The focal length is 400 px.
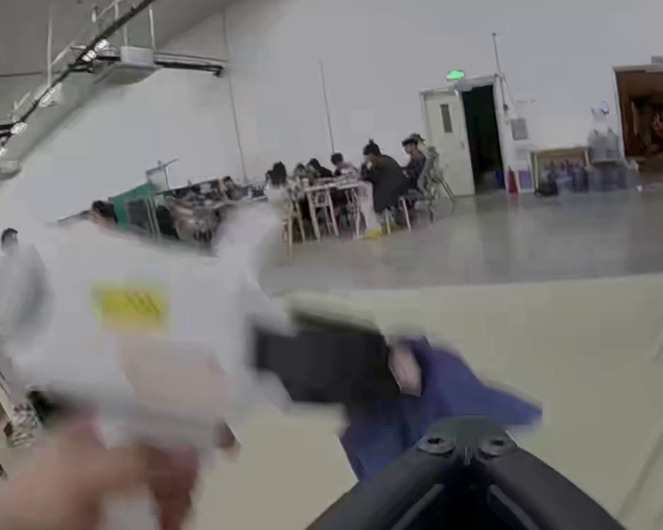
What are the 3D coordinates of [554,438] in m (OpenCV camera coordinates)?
(0.388, 0.334, 0.617)

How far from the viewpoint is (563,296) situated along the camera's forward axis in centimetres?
116.4

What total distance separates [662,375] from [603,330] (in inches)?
10.64

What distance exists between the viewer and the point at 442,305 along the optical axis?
4.528ft

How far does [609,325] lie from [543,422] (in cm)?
44.0

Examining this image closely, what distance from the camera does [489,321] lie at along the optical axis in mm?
1168

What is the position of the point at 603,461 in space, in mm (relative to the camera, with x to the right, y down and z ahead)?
(430, 349, 514)

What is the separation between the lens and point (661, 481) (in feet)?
1.356

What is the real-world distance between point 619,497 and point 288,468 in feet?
2.038

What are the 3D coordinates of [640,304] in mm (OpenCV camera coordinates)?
(900, 134, 933)

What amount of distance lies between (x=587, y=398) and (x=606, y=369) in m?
0.119

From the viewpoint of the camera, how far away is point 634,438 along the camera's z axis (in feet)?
1.714

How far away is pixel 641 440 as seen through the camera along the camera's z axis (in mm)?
511

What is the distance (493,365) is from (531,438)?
0.962 ft

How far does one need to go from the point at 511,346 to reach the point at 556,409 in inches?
11.99

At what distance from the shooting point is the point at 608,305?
1.008m

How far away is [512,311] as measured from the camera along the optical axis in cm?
118.6

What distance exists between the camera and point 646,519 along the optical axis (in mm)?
373
